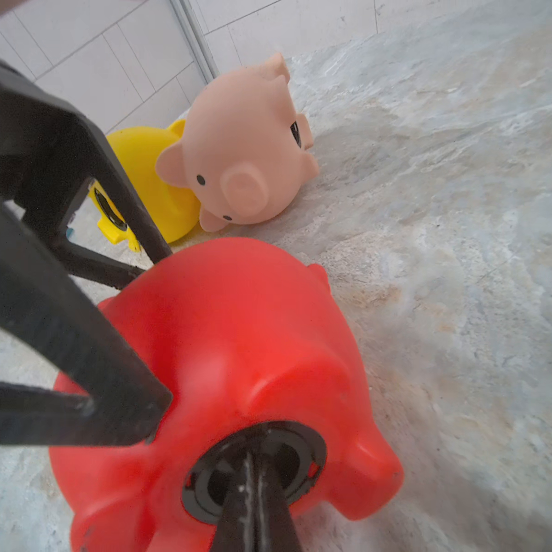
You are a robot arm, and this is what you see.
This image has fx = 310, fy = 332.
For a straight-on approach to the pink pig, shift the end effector 0.013 m to the left and 0.069 m up.
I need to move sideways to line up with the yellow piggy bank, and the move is 0.099 m to the left.
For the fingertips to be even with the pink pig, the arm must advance 0.173 m.
